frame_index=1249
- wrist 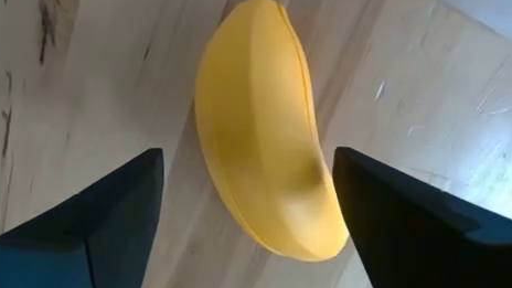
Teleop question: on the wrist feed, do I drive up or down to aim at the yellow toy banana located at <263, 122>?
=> up
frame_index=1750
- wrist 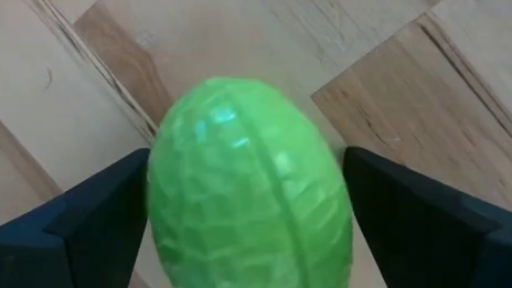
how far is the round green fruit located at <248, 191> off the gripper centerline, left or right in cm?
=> 0.4 cm left
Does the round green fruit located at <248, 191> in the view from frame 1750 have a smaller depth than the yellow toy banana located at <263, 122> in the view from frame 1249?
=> yes
